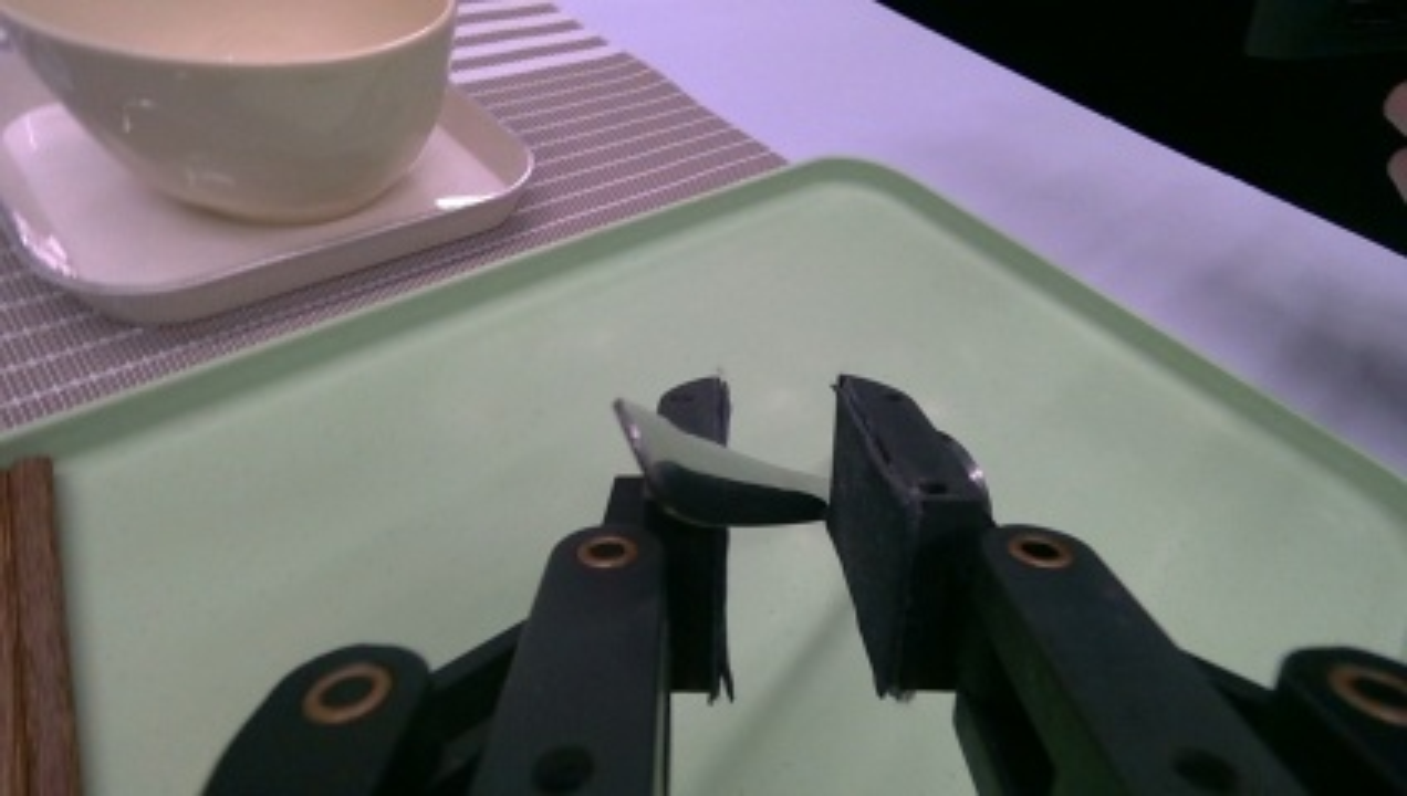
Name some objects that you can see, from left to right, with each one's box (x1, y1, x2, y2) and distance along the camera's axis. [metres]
light green tray: [0, 159, 1407, 796]; 0.183 m
striped placemat: [0, 0, 783, 431]; 0.325 m
white bowl: [0, 0, 455, 222]; 0.188 m
brown wooden chopsticks: [0, 458, 80, 796]; 0.128 m
white rectangular plate: [0, 53, 534, 325]; 0.223 m

